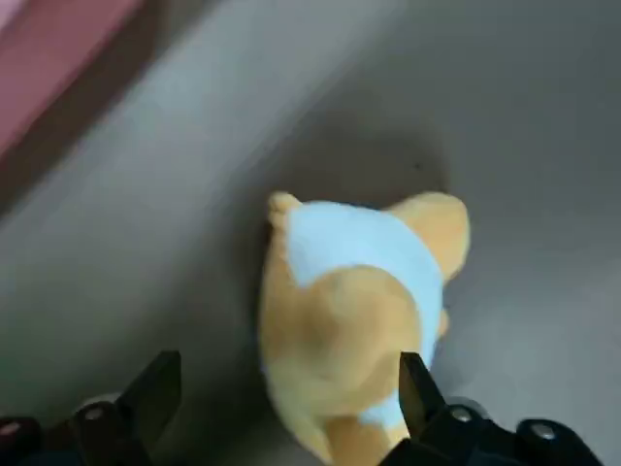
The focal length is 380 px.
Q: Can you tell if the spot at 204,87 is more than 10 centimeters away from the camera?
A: yes
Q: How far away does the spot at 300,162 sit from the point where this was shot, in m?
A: roughly 0.268 meters
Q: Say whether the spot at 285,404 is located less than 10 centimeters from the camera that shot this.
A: no
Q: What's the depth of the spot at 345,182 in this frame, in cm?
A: roughly 27.1 centimeters
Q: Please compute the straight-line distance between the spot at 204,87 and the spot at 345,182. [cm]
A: roughly 11.6 centimeters
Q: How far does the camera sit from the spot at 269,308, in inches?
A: roughly 9.1 inches
